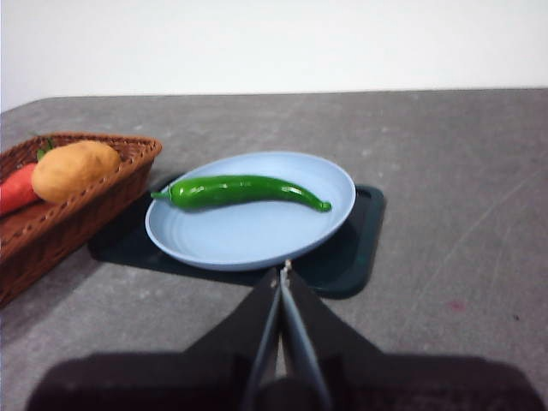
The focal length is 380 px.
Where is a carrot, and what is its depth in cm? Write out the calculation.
Pixel: (18, 194)
Endpoints: (11, 174), (25, 205)
Span in pixels = √((25 − 11)² + (205 − 174)²) = 34 px
Actual span ≈ 3.8 cm
Depth = focal length × actual span ÷ span in pixels = 380 × 3.8 ÷ 34 = 42.5 cm
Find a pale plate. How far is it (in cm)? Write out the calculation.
Pixel: (250, 235)
Endpoints: (146, 228), (354, 194)
Span in pixels = √((354 − 146)² + (228 − 194)²) = 211 px
Actual span ≈ 19.0 cm
Depth = focal length × actual span ÷ span in pixels = 380 × 19.0 ÷ 211 = 34.2 cm
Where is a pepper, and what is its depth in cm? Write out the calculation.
Pixel: (194, 193)
Endpoints: (164, 191), (312, 194)
Span in pixels = √((312 − 164)² + (194 − 191)²) = 148 px
Actual span ≈ 14.8 cm
Depth = focal length × actual span ÷ span in pixels = 380 × 14.8 ÷ 148 = 38.0 cm
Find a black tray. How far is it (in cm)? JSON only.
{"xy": [336, 269], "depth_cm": 31.4}
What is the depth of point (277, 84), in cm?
74.7
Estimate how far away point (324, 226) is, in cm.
35.4
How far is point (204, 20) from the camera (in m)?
0.720
